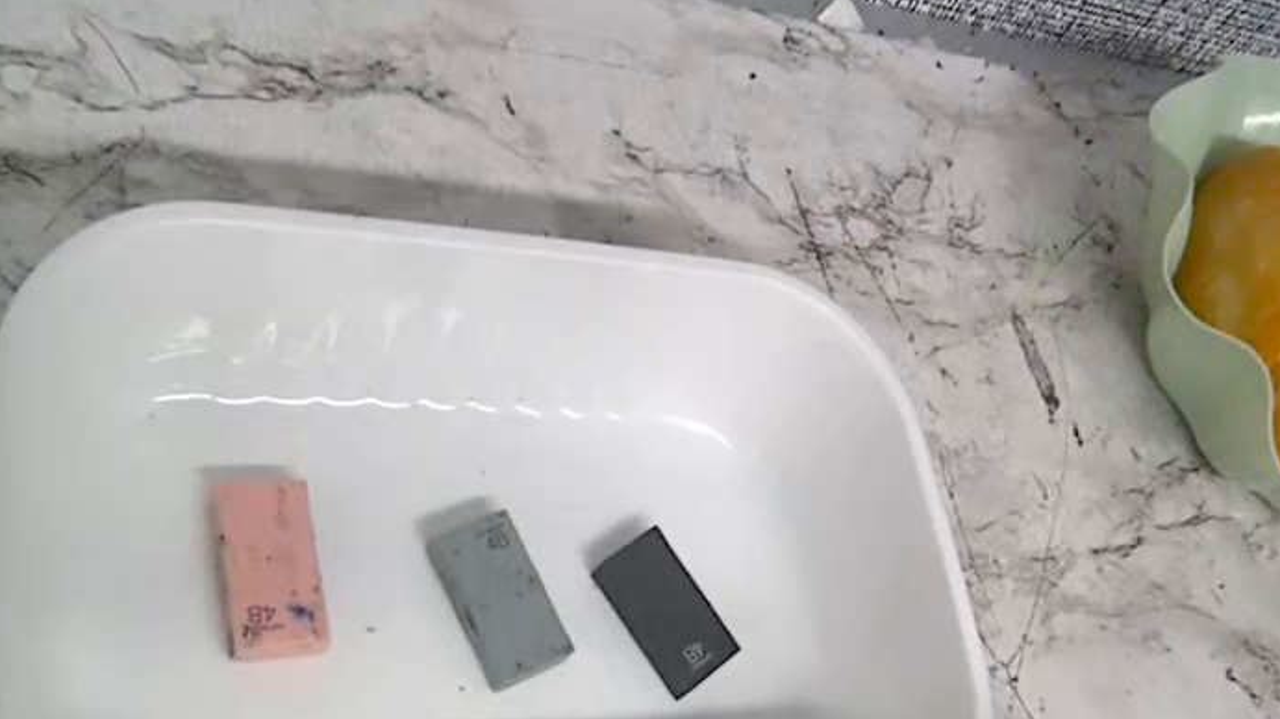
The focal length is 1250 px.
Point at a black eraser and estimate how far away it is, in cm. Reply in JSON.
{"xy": [649, 588], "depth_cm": 36.2}
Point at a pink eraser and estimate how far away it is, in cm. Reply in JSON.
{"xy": [254, 503], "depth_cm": 32.0}
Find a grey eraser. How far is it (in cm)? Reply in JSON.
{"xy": [501, 603], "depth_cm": 33.9}
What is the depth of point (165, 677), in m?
0.303
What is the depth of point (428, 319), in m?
0.332
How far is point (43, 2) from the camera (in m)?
0.358
